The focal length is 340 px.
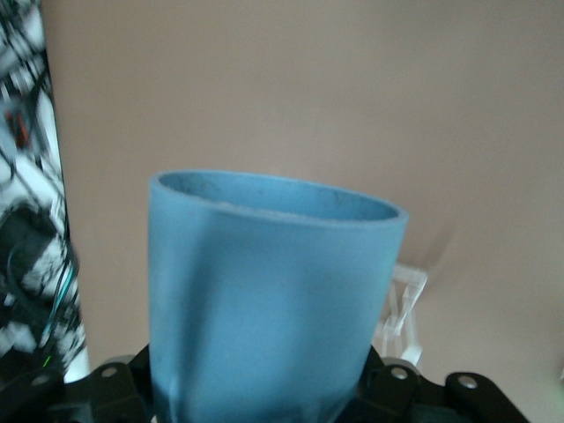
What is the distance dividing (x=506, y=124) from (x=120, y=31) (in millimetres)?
506

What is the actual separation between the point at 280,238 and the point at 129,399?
5.9 cm

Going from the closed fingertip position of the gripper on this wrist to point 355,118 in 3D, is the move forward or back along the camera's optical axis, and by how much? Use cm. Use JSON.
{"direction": "forward", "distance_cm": 28.0}

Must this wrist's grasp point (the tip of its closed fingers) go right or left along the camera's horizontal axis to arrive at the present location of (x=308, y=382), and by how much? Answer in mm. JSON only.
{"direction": "right", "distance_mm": 19}

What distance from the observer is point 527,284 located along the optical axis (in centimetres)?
51.4

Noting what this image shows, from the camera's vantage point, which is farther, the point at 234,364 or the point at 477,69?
the point at 477,69

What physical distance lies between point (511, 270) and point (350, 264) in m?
0.51

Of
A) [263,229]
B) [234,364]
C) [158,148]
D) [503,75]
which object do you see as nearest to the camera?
[263,229]

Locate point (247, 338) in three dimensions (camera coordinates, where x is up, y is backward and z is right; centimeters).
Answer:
(-4.2, -11.7, -1.3)

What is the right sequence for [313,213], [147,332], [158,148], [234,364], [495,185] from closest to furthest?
1. [234,364]
2. [313,213]
3. [495,185]
4. [158,148]
5. [147,332]

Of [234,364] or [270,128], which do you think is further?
[270,128]

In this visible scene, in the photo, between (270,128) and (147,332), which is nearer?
(270,128)

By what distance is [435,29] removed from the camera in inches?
14.95

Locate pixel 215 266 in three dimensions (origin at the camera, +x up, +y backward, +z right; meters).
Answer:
(-0.016, -0.109, -0.022)

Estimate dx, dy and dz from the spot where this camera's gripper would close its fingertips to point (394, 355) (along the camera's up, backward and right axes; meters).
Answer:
(-0.203, -0.478, 0.218)

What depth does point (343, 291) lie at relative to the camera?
0.392 ft

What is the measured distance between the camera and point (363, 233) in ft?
0.37

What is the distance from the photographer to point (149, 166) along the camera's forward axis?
1.772 ft

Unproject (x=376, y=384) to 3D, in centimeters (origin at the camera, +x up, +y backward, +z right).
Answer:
(-5.2, -10.5, 2.8)

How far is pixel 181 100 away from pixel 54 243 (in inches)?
16.74

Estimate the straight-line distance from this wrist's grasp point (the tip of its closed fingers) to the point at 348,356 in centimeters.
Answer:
4.5

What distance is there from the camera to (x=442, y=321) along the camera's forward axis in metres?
0.58

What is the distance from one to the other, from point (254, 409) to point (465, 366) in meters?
0.64

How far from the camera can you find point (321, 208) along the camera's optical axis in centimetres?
16.3

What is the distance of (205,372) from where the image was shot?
0.12 m

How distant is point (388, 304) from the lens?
22.99 inches

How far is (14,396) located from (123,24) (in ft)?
1.57
